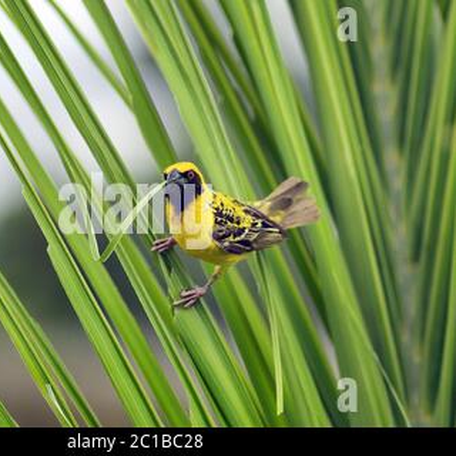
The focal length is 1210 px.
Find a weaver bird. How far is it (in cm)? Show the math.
Position in the image: (227, 221)
Opposite edges: (153, 244), (317, 210)
Size in the image = sqrt((317 - 153)^2 + (244 - 210)^2) = 167 px
Physical size: about 12.5 cm
Distance = focal length * physical size / size in the image = 1210 * 12.5 / 167 = 90.6 cm
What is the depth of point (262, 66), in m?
0.85
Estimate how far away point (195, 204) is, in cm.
92.9
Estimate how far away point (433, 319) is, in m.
0.88
